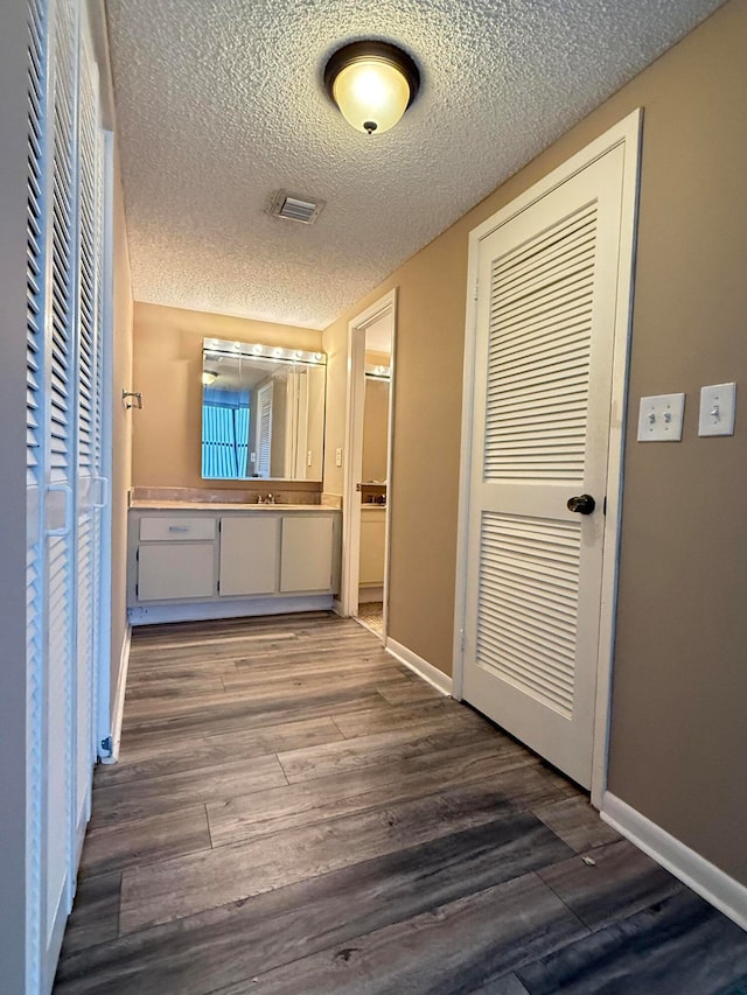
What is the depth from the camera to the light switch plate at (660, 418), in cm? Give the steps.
Opposite edges: (661, 394), (661, 442)
Physical size parallel to the image plane ≈ 13.4 cm
Apparent size = 442 − 394 = 48 px
Focal length ≈ 480 px
Depth = focal length × physical size ÷ apparent size = 480 × 13.4 ÷ 48 = 134.0 cm
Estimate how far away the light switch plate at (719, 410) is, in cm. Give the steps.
Opposite edges: (718, 384), (716, 437)
Physical size parallel to the image plane ≈ 13.4 cm
Apparent size = √((718 − 716)² + (437 − 384)²) = 53 px
Depth = focal length × physical size ÷ apparent size = 480 × 13.4 ÷ 53 = 121.4 cm
